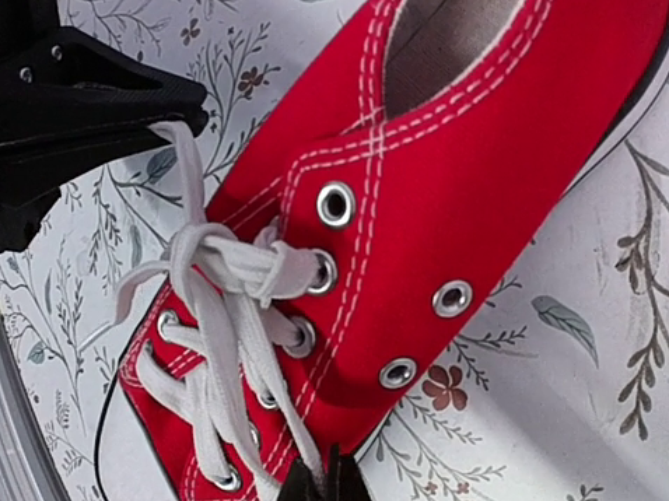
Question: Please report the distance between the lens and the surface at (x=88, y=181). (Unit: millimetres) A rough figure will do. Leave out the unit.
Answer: 245

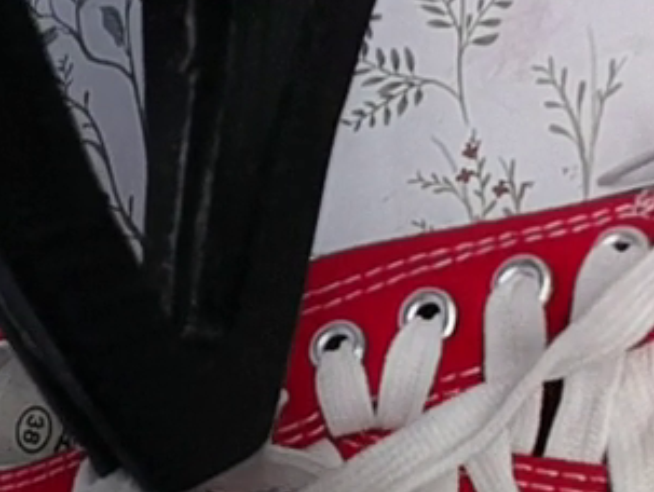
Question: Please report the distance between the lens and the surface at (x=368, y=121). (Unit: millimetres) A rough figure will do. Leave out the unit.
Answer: 193

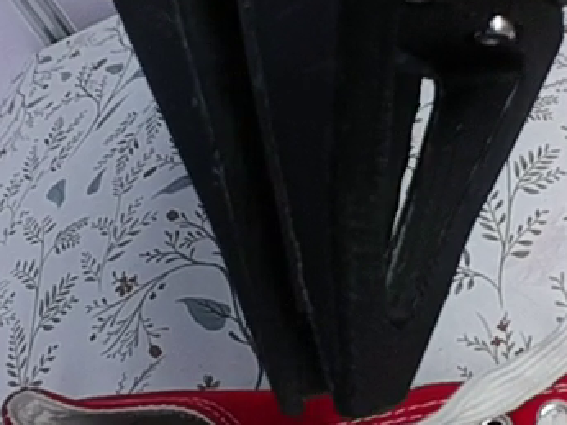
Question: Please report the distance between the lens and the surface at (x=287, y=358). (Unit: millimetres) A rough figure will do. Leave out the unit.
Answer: 84

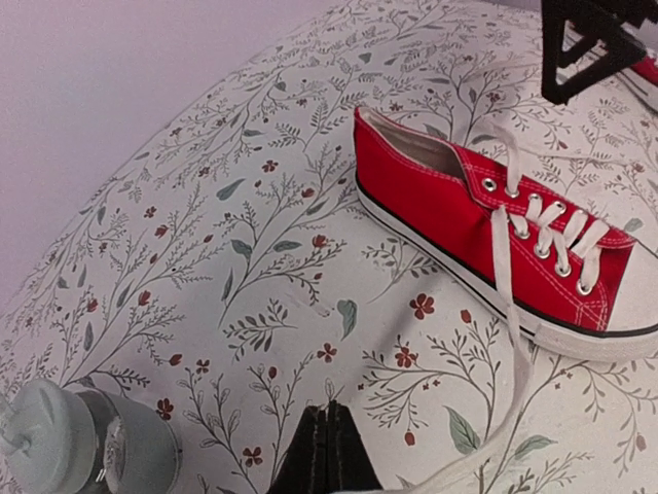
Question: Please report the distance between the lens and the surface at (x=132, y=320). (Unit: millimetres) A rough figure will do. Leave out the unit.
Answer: 271

